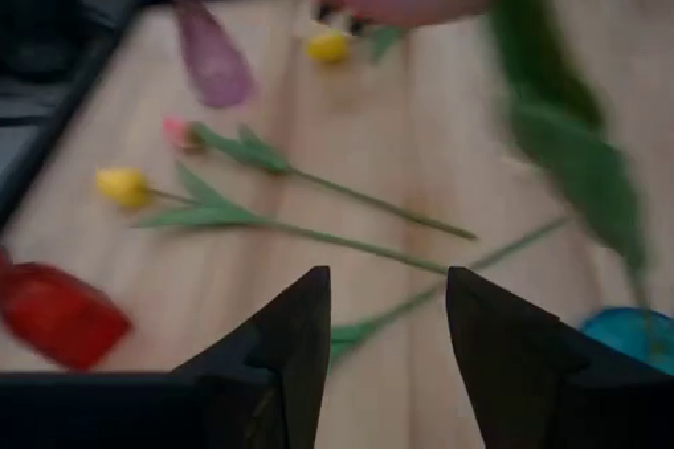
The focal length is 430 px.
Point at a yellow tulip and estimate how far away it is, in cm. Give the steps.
Position in the image: (121, 182)
Edges: (97, 188), (148, 188)
Span in the image = 148 - 97 = 51 px
Real span: about 4.6 cm
Depth = focal length * real span / span in the image = 430 * 4.6 / 51 = 38.8 cm
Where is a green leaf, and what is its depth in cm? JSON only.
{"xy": [350, 335], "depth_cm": 31.1}
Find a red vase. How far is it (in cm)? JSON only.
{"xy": [56, 311], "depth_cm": 28.7}
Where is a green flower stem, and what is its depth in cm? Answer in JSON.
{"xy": [376, 203], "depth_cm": 37.8}
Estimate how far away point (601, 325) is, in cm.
22.6
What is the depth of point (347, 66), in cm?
49.6
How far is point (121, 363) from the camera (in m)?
0.322
